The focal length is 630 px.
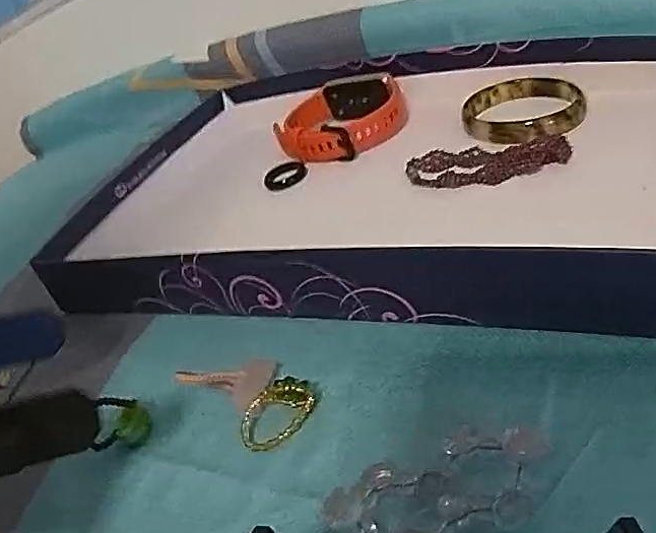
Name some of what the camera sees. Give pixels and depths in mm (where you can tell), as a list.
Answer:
- dark blue tray (396,290): 192 mm
- green ring (129,424)
- gold ring (279,412)

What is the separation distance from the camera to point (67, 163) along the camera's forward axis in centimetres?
54.7

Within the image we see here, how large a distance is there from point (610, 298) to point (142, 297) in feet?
0.612

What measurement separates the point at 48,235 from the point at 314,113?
202mm

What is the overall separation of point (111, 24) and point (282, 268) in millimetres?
453

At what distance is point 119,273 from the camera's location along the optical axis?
255 mm

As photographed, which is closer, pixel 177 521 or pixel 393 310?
pixel 177 521

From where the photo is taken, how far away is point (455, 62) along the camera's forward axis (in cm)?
32.7

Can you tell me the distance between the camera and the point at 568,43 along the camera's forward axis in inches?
11.46

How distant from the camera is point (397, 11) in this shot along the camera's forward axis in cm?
40.4

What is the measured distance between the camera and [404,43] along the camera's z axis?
1.339 ft

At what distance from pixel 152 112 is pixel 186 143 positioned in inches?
7.37

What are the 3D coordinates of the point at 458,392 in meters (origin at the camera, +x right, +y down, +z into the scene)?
(0.037, 0.035, 0.170)

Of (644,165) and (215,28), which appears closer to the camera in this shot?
(644,165)

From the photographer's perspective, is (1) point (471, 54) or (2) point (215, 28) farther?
(2) point (215, 28)

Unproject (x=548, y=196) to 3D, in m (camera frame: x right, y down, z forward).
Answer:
(0.085, -0.029, 0.232)

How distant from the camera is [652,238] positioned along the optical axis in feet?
0.636

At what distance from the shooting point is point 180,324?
0.251m
